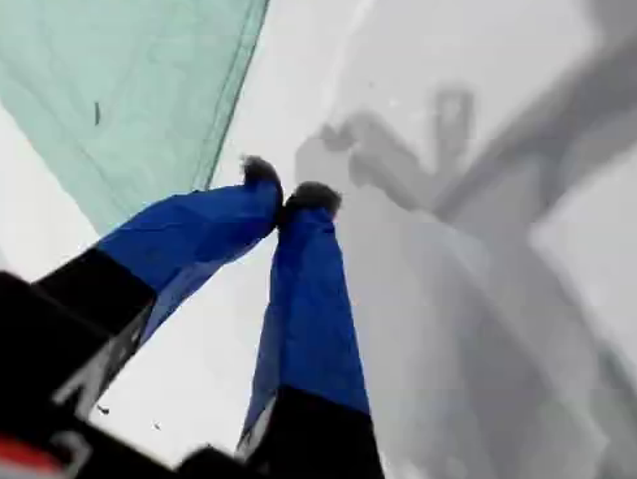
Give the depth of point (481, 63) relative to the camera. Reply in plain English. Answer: Point (481, 63) sits about 15.8 cm away.
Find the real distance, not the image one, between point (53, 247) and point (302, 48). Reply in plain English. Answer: Best guess: 18.9 cm.
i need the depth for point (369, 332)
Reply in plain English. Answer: Looks like 18.9 cm.
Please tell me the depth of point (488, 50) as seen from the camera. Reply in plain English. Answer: About 15.7 cm from the camera.
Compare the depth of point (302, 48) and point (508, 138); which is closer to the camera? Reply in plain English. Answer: Looks like point (508, 138).
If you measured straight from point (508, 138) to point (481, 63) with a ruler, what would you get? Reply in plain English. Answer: They're about 2.0 cm apart.
